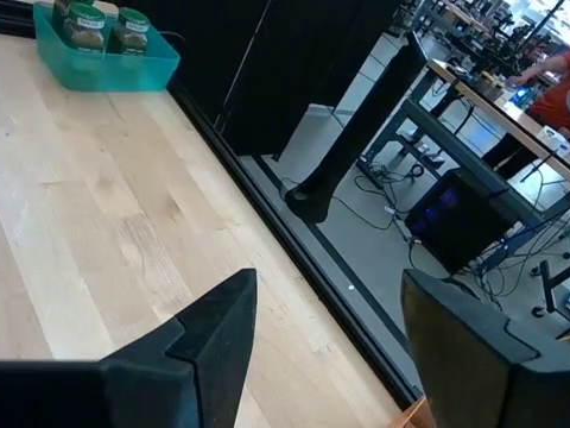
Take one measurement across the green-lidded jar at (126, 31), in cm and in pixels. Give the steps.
Actual size ≈ 4.8 cm
Opposite edges: (112, 29), (145, 34)
Apparent size = √((145 - 112)² + (34 - 29)²) = 33 px
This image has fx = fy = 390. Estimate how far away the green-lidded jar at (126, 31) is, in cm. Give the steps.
Distance = focal length × actual size / apparent size = 390 × 4.8 / 33 = 56.7 cm
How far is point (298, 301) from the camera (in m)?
0.489
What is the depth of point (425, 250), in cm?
240.9
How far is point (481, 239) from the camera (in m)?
2.216
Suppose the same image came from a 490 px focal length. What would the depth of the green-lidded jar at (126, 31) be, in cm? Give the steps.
Distance = focal length × actual size / apparent size = 490 × 4.8 / 33 = 71.3 cm
